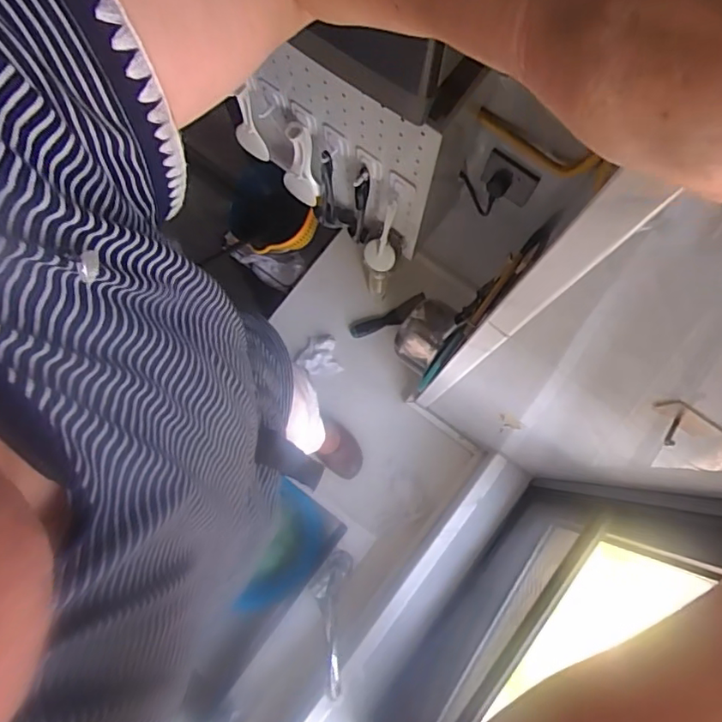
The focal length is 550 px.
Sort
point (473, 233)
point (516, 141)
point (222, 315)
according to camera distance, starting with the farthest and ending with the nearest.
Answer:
point (473, 233)
point (516, 141)
point (222, 315)

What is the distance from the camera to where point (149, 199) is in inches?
10.57

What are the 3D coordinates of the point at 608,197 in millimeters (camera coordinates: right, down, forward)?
(129, -85, 284)

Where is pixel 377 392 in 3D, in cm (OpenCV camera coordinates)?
(4.1, 7.7, 134.3)

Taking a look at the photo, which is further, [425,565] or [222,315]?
[425,565]

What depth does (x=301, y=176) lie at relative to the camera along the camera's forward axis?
0.897 m

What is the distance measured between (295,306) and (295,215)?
0.893 ft

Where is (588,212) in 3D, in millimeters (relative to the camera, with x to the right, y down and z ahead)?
(126, -83, 303)

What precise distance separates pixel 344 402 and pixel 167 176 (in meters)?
1.110

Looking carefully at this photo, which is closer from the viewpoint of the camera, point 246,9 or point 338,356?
point 246,9

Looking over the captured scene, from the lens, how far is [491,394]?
101.3cm

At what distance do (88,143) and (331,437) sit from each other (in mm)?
1083

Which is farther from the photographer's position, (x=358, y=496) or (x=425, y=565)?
(x=358, y=496)

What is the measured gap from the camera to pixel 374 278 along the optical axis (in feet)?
4.219

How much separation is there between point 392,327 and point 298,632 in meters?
0.714

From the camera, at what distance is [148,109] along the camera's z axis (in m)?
0.220

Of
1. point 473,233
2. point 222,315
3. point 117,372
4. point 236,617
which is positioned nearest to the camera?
point 117,372

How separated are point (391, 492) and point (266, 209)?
810 millimetres

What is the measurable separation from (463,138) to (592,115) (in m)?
0.765

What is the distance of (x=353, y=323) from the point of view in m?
1.359

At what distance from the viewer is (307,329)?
136.4 centimetres

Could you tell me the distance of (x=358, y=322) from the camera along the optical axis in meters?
1.354

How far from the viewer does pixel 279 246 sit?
1324 mm
